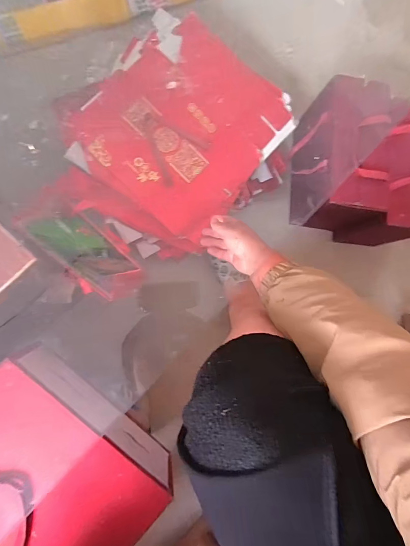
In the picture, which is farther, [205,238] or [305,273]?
[205,238]

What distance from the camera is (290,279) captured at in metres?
0.392

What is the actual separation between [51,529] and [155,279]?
0.442 meters

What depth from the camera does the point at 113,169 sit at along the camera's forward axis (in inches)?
24.52

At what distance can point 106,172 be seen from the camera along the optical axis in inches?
24.44

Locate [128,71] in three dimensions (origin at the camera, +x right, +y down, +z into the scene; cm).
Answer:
(-15.6, -41.3, 63.6)

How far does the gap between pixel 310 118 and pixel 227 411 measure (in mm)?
694

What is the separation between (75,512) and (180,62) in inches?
32.04

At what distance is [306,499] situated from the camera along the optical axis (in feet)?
0.784

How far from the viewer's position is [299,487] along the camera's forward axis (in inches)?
9.51

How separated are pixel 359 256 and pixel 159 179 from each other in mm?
577

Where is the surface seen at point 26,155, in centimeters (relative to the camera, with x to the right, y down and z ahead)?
(-58.7, -38.7, 101.7)

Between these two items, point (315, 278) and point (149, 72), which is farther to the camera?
point (149, 72)

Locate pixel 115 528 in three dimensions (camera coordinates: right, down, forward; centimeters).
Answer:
(-12.7, 36.4, 44.0)

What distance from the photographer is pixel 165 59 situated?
64.5cm

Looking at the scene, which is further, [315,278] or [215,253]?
[215,253]

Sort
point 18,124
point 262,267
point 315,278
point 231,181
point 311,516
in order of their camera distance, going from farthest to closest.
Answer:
point 18,124
point 231,181
point 262,267
point 315,278
point 311,516

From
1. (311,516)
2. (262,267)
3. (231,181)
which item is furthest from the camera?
(231,181)

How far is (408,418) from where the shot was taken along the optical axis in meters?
0.229

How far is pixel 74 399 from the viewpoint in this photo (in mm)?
442

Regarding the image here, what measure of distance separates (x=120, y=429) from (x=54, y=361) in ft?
0.488

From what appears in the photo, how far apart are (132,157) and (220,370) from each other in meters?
0.487

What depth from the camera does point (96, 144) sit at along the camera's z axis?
2.023 feet
